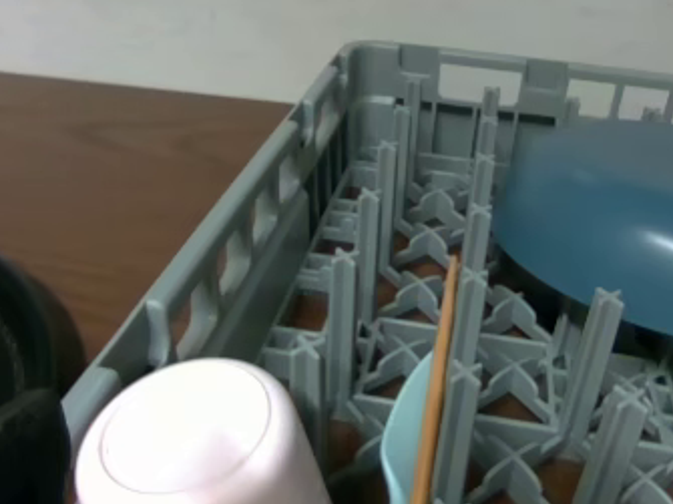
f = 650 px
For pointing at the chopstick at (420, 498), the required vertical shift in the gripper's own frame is down.
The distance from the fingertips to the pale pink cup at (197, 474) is 8.5 centimetres.
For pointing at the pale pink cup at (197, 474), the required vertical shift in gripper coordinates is down.
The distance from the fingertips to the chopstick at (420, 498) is 13.8 centimetres.
